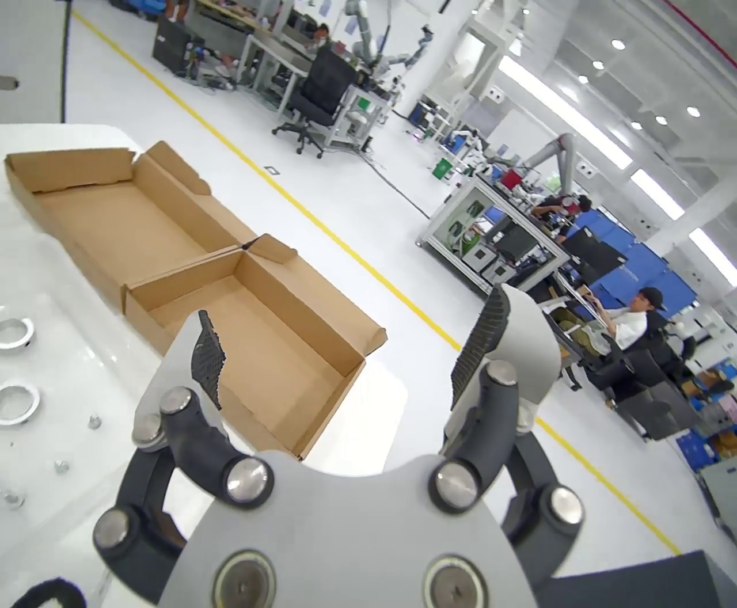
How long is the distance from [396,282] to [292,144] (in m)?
2.12

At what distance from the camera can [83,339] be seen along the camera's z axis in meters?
0.35

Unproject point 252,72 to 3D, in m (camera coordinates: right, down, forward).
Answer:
(-1.363, -3.131, 3.779)

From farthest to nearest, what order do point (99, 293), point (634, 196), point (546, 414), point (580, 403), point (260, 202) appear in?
point (634, 196), point (580, 403), point (546, 414), point (260, 202), point (99, 293)

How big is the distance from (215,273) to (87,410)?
271 mm

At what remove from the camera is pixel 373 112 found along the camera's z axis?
4093 millimetres

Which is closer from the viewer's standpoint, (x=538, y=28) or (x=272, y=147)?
(x=272, y=147)

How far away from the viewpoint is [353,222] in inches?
104.55

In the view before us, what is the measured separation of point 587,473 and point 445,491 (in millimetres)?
3136

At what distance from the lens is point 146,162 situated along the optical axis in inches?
22.38

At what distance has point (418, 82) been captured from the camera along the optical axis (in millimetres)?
5171

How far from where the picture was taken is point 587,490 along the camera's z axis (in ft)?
6.35

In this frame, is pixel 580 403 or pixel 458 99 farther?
pixel 458 99

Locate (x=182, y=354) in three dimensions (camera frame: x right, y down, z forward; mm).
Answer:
(-58, 21, 95)

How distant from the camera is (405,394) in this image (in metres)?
0.59

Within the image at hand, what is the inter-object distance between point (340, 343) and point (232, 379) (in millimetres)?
190

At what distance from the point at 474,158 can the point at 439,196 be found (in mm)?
1983

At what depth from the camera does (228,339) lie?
1.534 feet

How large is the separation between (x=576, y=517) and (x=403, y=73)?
5.77 meters

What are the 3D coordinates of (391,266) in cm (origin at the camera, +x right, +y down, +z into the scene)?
(36.6, -24.5, 249.6)

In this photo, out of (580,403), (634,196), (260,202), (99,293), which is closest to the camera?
(99,293)

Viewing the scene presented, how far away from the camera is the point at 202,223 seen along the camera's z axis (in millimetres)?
561

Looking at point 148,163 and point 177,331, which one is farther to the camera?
point 148,163
